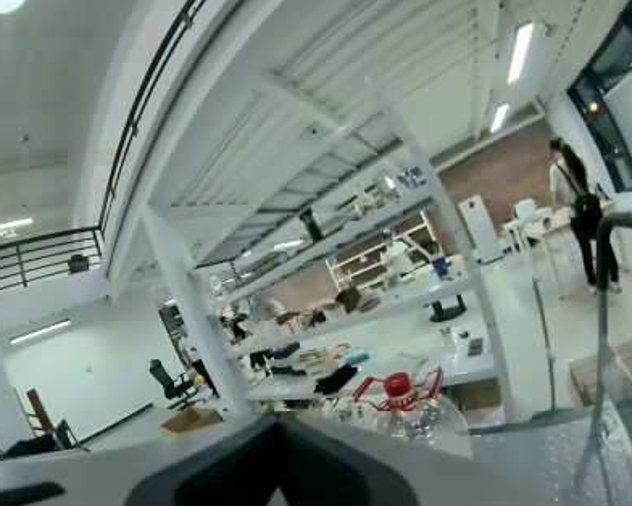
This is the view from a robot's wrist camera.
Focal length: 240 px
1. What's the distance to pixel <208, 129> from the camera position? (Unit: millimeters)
1679mm
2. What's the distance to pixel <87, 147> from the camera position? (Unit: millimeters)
2996mm
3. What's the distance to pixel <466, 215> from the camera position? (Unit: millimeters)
5064mm
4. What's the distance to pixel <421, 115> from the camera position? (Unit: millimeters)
3347mm
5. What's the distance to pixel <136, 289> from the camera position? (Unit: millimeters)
4665mm
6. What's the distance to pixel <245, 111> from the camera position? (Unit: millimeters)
2041mm
